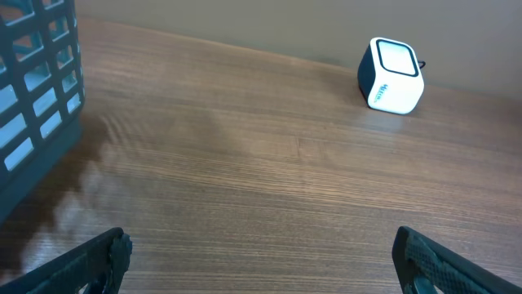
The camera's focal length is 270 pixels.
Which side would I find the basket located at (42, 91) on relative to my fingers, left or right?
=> Left
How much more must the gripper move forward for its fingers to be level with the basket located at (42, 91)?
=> About 4.9 inches
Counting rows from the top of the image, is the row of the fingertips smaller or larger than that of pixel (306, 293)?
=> Smaller
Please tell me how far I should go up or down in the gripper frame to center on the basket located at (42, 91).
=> 0.9 inches up
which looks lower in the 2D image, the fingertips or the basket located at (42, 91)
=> The fingertips
